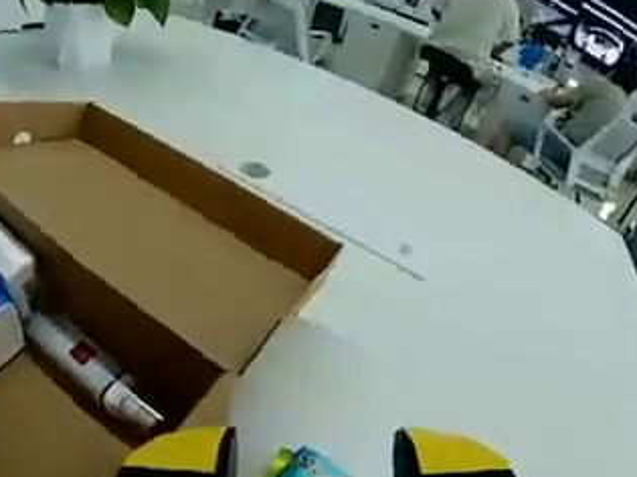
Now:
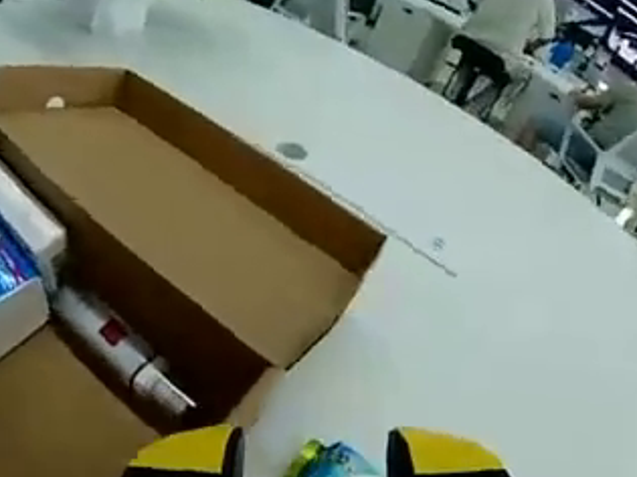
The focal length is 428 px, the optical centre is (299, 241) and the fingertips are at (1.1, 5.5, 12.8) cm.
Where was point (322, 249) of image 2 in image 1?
[277, 260]
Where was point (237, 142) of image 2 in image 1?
[194, 164]
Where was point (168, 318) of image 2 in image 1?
[134, 337]
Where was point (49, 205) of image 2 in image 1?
[18, 234]
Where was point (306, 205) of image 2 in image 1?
[261, 219]
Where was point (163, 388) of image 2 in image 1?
[131, 403]
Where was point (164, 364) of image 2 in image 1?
[131, 381]
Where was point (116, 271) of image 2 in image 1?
[84, 295]
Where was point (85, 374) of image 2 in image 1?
[59, 394]
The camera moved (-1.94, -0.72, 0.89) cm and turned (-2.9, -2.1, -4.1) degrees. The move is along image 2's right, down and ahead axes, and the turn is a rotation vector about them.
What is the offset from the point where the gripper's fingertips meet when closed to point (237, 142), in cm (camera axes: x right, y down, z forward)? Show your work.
In image 1: (194, 164)
Lens distortion: too large to triangulate
Estimated depth ≈ 34.9 cm
Right of the camera ≈ -5.2 cm
Down from the camera ≈ -8.3 cm
Offset = (right, down, depth) - fingertips = (-5.2, -8.3, 34.9) - (1.1, 5.5, 12.8) = (-6.3, -13.8, 22.1) cm
Between the fingers? no
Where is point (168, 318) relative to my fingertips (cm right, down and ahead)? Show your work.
In image 1: (134, 337)
Lens distortion: too large to triangulate
Estimated depth ≈ 22.6 cm
Right of the camera ≈ -7.2 cm
Down from the camera ≈ 4.2 cm
Offset = (right, down, depth) - fingertips = (-7.2, 4.2, 22.6) - (1.1, 5.5, 12.8) = (-8.3, -1.3, 9.8) cm
Between the fingers? no
